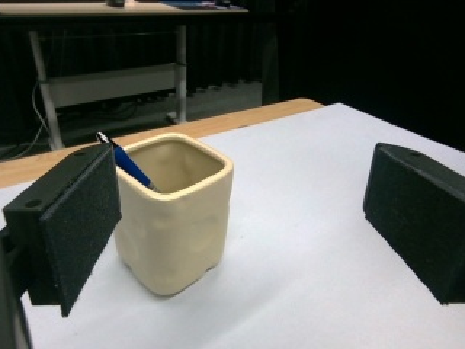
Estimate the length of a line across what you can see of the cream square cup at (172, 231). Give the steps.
Real span ~ 13.5 cm
Edge pixels: (169, 294), (177, 135)
Span in the image = sqrt((177 - 169)**2 + (294 - 135)**2) = 159 px
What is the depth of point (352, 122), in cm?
61.9
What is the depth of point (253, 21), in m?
1.395
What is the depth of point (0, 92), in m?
1.526
